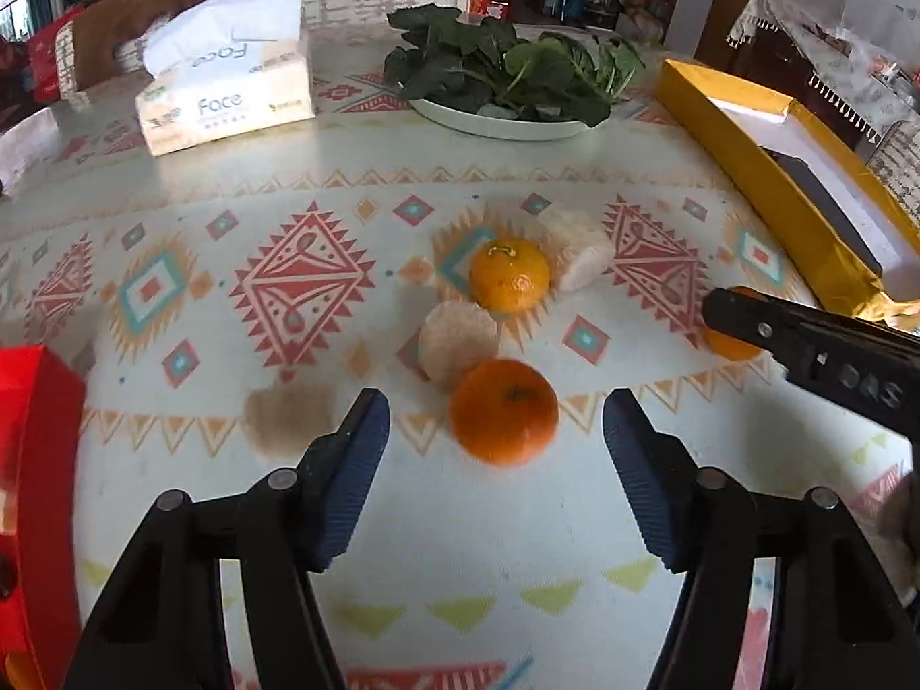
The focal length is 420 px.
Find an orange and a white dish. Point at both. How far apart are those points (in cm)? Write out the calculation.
Orange: pixel (503, 409), depth ≈ 12.4 cm
White dish: pixel (484, 126), depth ≈ 26.2 cm
Gap in the image plane ≈ 14.5 cm
Depth gap = 26.2 - 12.4 = 13.8 cm
Distance = sqrt(gap in the image plane^2 + depth gap^2) = sqrt(14.5^2 + 13.8^2) = 20.0 cm
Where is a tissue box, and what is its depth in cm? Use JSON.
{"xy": [234, 89], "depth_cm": 22.3}
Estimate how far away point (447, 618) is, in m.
0.103
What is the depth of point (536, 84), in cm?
25.1
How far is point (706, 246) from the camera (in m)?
0.236
